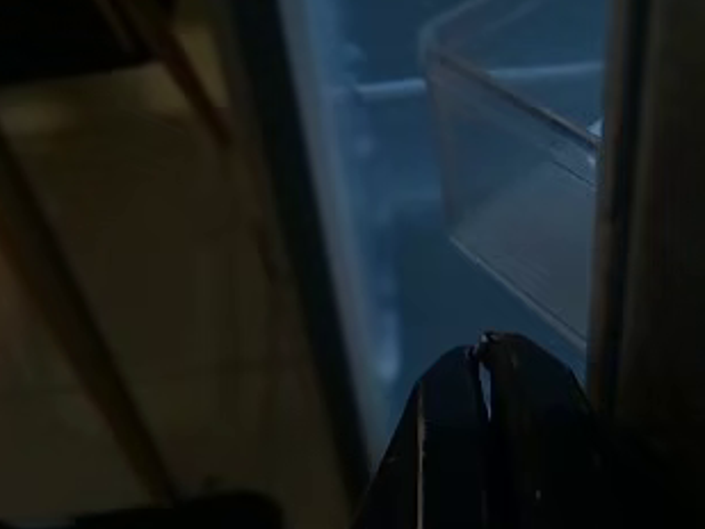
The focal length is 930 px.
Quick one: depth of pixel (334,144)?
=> About 483 millimeters from the camera.
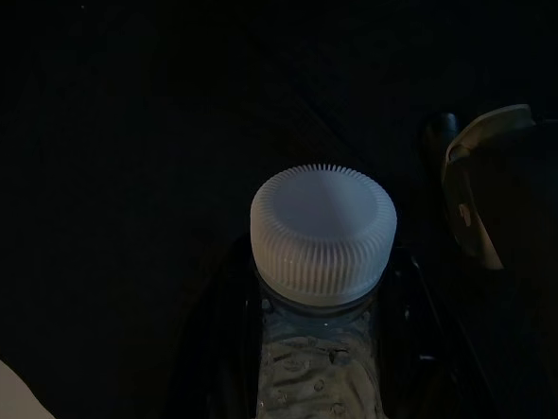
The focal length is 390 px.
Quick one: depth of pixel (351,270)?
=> About 67 millimeters from the camera.
